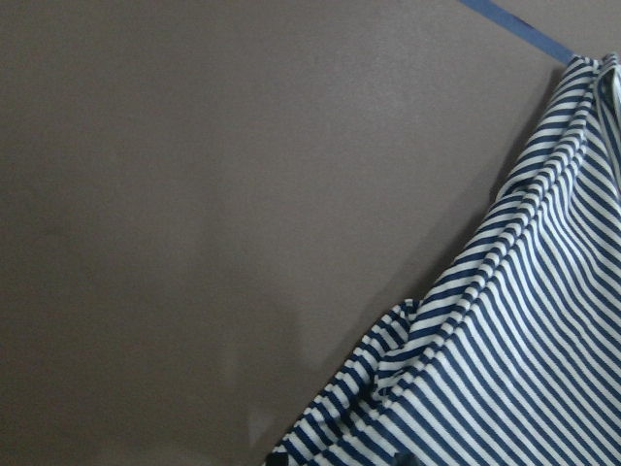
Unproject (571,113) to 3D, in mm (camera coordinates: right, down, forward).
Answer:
(130, -61, 224)

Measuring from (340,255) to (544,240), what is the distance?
3.81 inches

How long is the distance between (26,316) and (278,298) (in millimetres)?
85

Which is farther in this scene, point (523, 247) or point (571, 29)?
point (571, 29)

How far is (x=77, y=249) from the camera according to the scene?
152 millimetres

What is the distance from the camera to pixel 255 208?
175mm

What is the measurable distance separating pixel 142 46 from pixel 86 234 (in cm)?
7.2

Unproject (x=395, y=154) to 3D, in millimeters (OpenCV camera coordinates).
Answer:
(37, -36, 200)

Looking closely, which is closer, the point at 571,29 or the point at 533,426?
the point at 533,426

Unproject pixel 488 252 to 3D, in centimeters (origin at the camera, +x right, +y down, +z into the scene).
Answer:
(7.3, 0.7, 18.6)

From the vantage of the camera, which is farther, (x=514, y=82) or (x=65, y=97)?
(x=514, y=82)

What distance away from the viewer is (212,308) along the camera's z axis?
0.546 feet

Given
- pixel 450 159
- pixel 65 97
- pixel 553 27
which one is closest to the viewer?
pixel 65 97

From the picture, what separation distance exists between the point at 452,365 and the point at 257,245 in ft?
0.291

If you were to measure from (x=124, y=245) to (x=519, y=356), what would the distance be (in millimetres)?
169

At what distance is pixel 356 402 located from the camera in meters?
0.176

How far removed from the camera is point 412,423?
167mm

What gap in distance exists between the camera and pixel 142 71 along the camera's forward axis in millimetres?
165

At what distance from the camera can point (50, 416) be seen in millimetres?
145

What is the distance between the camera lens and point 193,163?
16.8 cm

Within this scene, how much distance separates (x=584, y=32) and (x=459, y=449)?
0.234 metres

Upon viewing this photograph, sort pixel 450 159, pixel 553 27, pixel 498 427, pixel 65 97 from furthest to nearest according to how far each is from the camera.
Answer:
pixel 553 27 → pixel 450 159 → pixel 498 427 → pixel 65 97

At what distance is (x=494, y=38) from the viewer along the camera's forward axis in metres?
0.228
